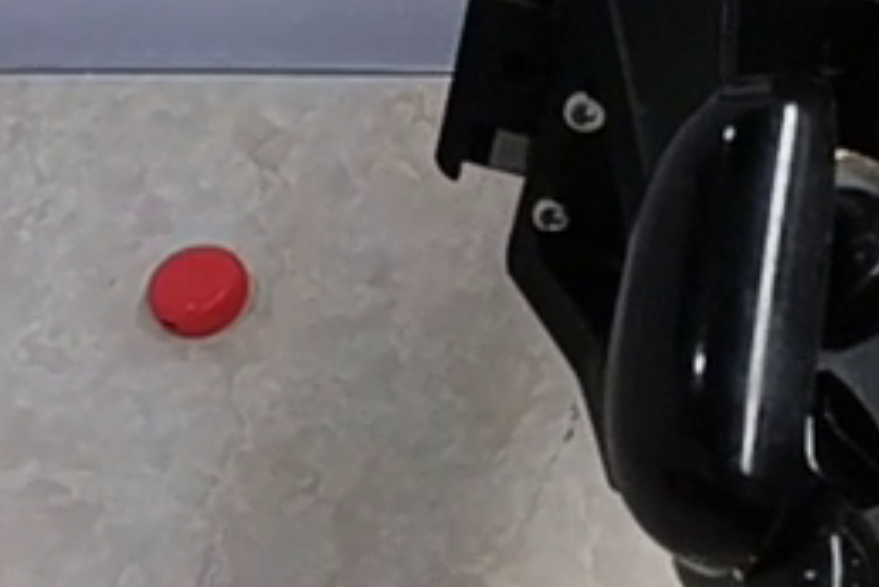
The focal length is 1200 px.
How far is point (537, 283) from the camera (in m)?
0.187
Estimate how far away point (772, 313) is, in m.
0.102
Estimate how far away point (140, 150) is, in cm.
68.2
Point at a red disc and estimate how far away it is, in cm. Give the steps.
Position in the image: (198, 290)
Opposite edges: (151, 293), (249, 293)
Size in the image = 249 - 151 = 98 px
Physical size: about 4.8 cm
Depth = focal length * physical size / size in the image = 1200 * 4.8 / 98 = 58.8 cm
